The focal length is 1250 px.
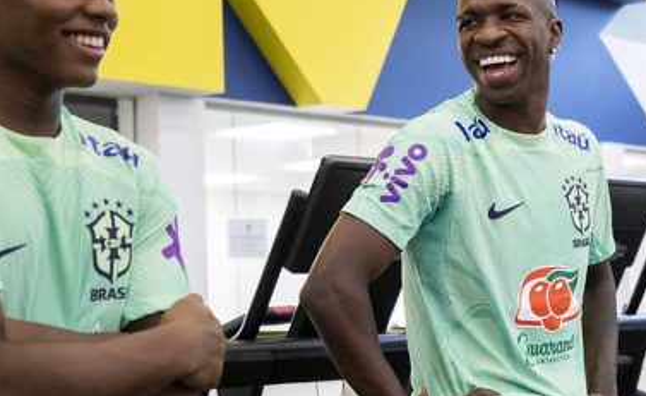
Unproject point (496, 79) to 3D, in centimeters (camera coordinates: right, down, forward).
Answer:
(33, -22, 236)

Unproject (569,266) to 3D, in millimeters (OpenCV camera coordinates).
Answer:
(467, 130, 2364)

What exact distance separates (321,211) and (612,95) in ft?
21.3

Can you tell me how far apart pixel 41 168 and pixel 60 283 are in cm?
16

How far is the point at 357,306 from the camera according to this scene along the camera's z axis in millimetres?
2133

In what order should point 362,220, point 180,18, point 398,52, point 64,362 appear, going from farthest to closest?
point 398,52, point 180,18, point 362,220, point 64,362

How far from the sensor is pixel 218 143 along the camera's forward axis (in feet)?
22.3

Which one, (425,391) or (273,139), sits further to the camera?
(273,139)

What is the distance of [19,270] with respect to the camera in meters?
1.69

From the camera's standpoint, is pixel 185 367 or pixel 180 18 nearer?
pixel 185 367

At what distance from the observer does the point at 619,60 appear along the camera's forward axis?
900cm

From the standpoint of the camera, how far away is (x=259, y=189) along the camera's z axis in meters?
6.98

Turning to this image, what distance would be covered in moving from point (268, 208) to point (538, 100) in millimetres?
4649

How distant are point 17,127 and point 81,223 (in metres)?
0.16

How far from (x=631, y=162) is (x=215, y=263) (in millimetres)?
4257

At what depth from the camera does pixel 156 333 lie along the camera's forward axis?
66.4 inches

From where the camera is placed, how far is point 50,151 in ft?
5.82

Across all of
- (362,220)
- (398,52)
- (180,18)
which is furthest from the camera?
(398,52)

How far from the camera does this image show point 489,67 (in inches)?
93.6

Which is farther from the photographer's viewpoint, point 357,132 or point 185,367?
point 357,132

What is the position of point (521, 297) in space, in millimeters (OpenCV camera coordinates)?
(362, 181, 2278)

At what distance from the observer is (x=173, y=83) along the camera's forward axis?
5.98m

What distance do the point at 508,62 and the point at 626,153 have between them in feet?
23.9
